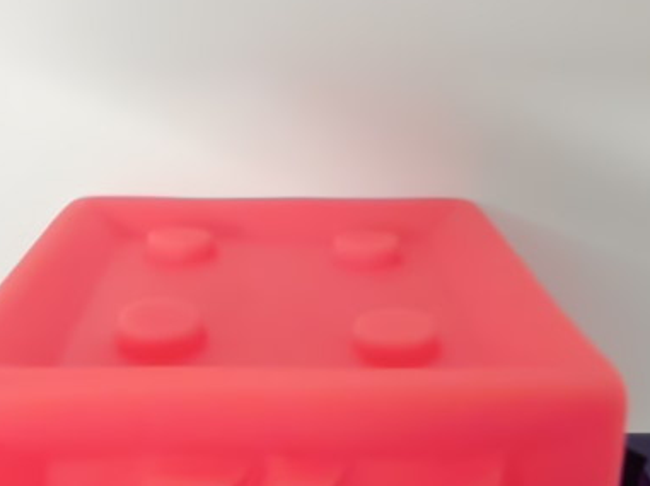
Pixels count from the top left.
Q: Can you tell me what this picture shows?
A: A close-up, slightly blurry view of a red block-shaped object with four round raised bumps on its recessed face, against a pale whitish background.
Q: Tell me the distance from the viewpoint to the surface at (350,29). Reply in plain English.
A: 10.7 centimetres.
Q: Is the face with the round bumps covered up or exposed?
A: Exposed
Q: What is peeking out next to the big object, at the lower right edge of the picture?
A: Something dark, nearly black or purple
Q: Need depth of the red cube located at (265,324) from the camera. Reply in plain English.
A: Depth: 8.0 centimetres.
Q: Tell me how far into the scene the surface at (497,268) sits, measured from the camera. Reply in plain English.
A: Somewhere near 9.3 centimetres.
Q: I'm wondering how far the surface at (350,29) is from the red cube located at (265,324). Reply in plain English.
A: Close to 4.4 centimetres.
